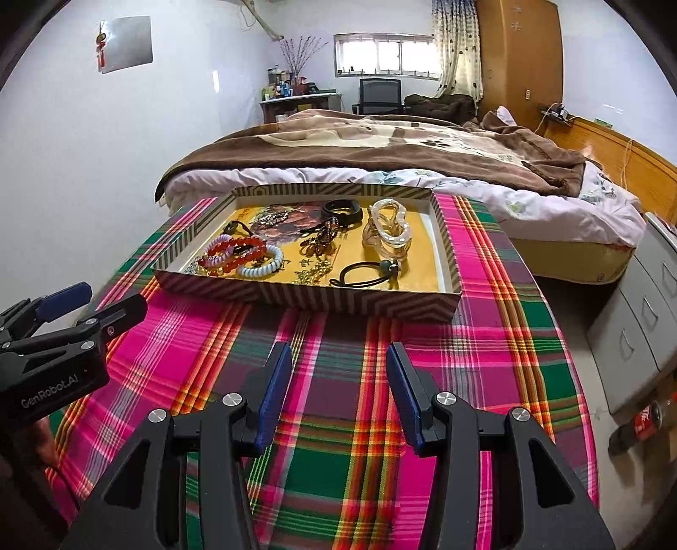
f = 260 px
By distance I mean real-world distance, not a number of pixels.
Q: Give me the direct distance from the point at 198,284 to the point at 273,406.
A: 20.4 cm
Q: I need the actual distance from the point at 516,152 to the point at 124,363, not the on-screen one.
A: 172.5 cm
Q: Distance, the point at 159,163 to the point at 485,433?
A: 181.5 cm
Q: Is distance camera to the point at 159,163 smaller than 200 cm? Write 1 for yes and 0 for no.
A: 1
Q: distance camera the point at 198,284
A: 24.0 cm
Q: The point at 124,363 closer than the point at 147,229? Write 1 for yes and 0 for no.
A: 1
